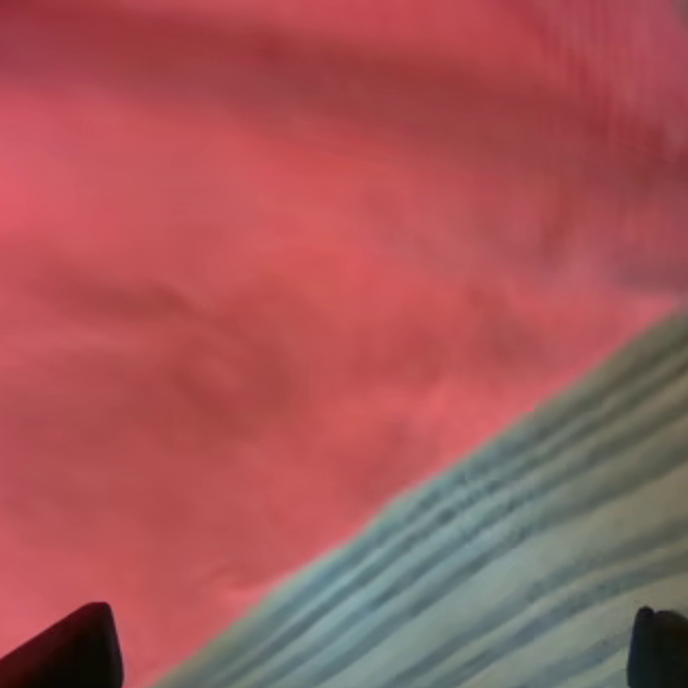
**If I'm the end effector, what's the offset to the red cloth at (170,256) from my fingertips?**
Left by 3.8 cm, up by 4.1 cm, forward by 4.7 cm.

